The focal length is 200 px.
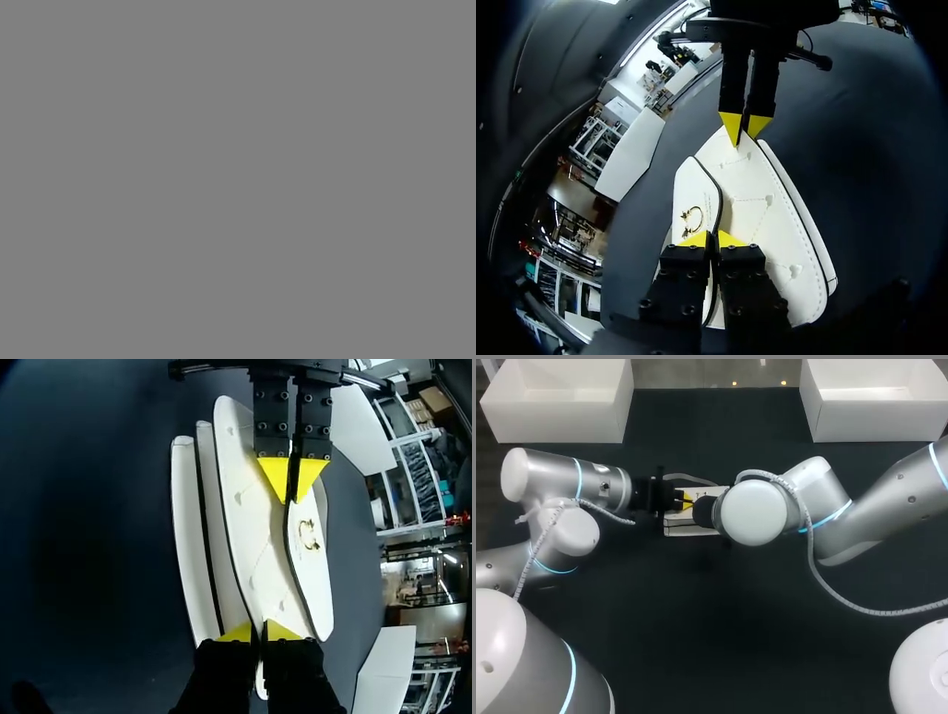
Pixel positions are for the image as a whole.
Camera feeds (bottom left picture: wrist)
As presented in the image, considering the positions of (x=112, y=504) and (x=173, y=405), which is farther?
(x=173, y=405)

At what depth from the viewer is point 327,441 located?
0.113m

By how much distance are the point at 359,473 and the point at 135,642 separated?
2.414 feet

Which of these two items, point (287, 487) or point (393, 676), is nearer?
point (287, 487)

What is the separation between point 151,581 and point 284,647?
3.73 inches

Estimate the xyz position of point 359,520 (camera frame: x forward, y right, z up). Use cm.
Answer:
(44.1, 32.6, 4.7)

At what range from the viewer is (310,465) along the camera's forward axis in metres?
0.124

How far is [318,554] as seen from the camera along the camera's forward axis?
0.163 meters

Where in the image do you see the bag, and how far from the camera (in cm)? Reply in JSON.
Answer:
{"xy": [253, 540], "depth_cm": 11.7}

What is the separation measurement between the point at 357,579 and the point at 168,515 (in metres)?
0.400

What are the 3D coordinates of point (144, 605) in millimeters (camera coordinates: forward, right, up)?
(115, -62, -45)

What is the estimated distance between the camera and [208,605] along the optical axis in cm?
13.5

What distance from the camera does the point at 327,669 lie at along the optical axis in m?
0.238

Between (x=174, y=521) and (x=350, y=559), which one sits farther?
(x=350, y=559)

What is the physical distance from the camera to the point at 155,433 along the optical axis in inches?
5.49

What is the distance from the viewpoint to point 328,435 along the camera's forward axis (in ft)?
0.368

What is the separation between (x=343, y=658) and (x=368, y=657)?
20.4 cm

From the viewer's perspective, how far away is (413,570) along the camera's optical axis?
8.471 feet
